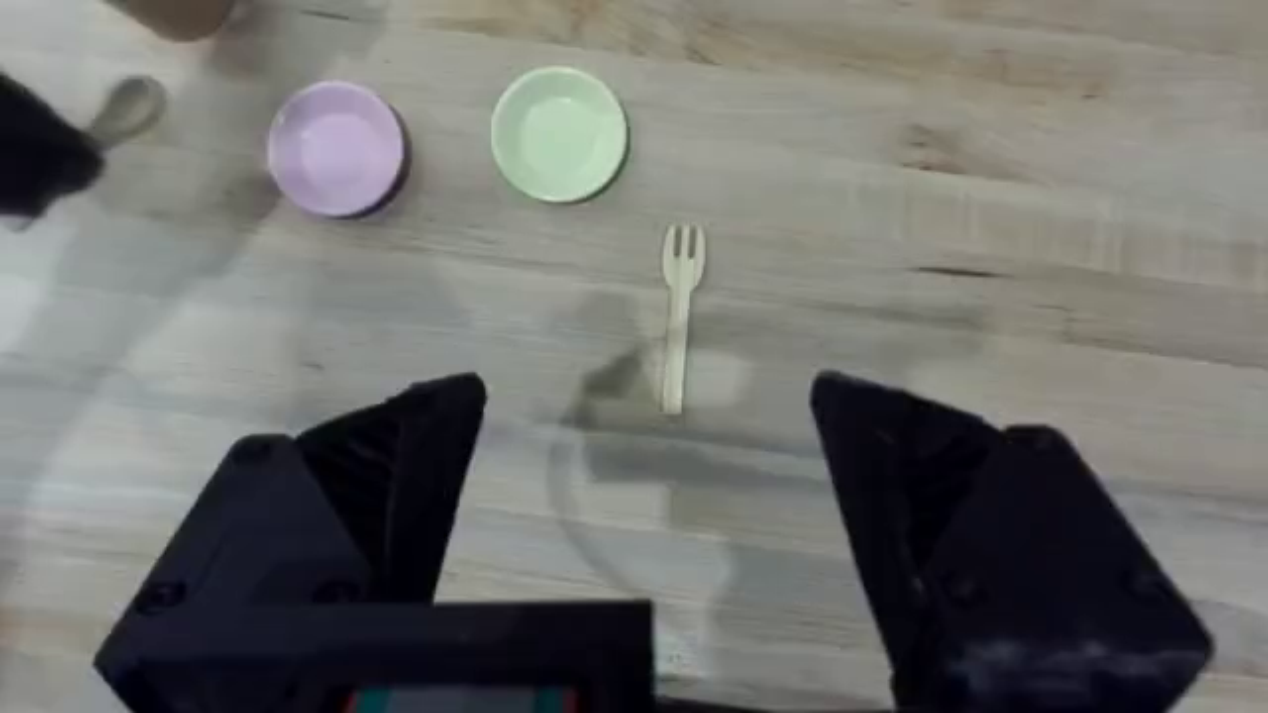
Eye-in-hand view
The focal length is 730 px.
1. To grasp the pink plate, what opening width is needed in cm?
8.5 centimetres
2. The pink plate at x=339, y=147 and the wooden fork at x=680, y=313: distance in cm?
22.5 centimetres
